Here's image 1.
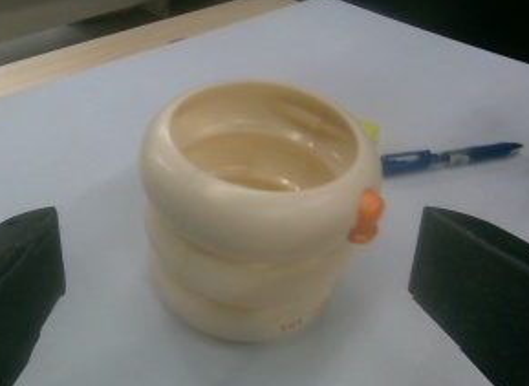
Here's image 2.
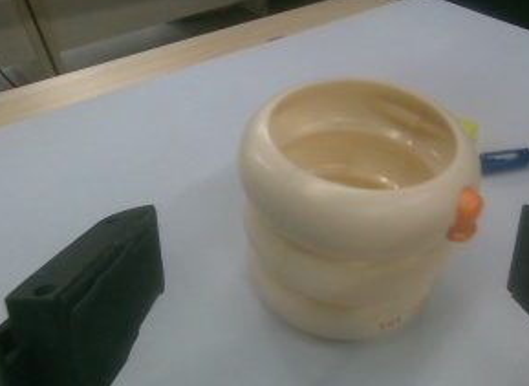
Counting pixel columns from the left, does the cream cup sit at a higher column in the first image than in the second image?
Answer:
no
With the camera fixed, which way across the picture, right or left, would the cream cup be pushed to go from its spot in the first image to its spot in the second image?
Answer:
right
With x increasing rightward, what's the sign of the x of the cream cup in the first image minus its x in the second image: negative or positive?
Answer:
negative
